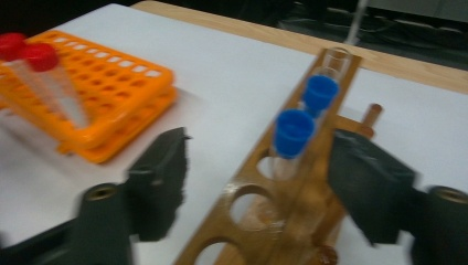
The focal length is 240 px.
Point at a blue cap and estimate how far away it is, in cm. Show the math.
Position in the image: (295, 124)
Opposite edges: (276, 125), (307, 141)
Size in the image = sqrt((307 - 276)^2 + (141 - 125)^2) = 35 px
Real size ≈ 1.4 cm
Depth = focal length * real size / size in the image = 240 * 1.4 / 35 = 9.6 cm
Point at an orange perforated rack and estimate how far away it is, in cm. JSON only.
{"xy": [127, 92], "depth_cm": 24.7}
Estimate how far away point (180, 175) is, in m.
0.083
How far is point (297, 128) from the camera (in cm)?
9.7
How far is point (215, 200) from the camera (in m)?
0.212
